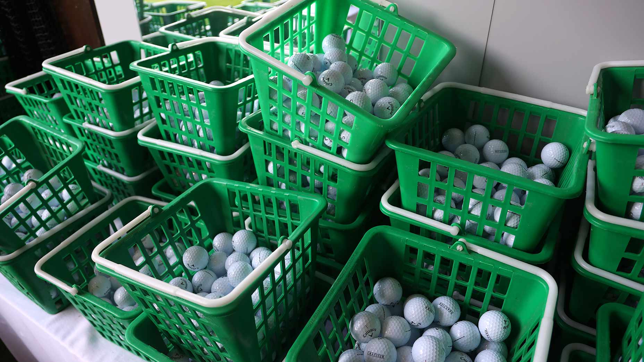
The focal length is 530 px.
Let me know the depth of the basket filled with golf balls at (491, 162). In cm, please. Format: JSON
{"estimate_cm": 83.7}

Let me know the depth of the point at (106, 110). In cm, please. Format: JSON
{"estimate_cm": 94.6}

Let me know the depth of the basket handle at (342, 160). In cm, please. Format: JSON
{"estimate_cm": 73.0}

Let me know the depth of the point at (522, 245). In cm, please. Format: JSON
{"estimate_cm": 68.8}

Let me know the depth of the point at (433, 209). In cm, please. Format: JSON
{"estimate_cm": 73.4}

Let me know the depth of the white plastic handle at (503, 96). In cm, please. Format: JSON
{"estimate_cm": 84.6}

